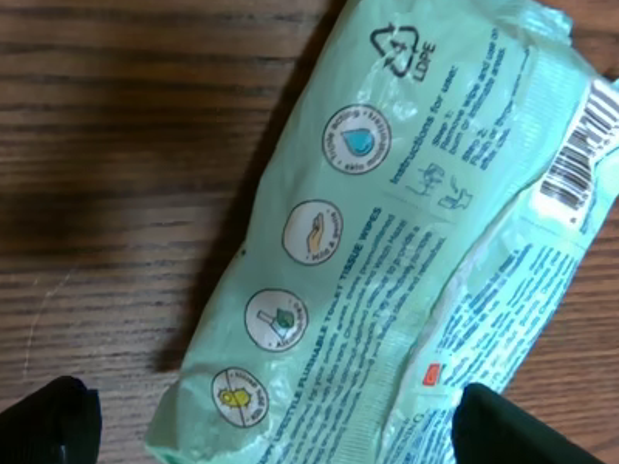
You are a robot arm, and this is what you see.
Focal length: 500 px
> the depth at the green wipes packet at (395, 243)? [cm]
10.0 cm
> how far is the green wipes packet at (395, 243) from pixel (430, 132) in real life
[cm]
2.2 cm
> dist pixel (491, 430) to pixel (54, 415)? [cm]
7.2 cm
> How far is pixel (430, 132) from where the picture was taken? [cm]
9.4 cm
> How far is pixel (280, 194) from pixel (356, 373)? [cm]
4.2 cm
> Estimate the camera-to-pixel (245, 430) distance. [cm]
10.3 cm
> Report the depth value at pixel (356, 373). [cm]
10.8 cm
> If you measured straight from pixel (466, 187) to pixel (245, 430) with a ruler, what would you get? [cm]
6.6 cm
